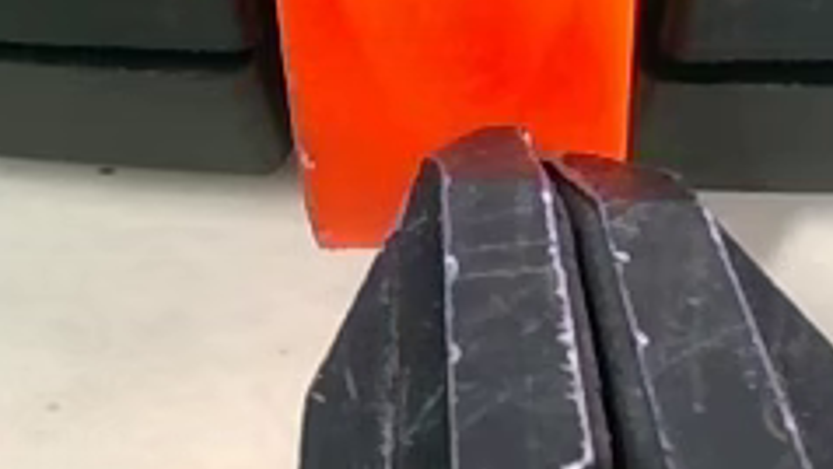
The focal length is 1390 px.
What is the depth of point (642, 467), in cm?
6.4
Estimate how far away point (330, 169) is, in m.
0.119
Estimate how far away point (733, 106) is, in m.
0.121
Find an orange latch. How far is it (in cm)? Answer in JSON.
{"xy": [425, 36], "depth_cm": 10.2}
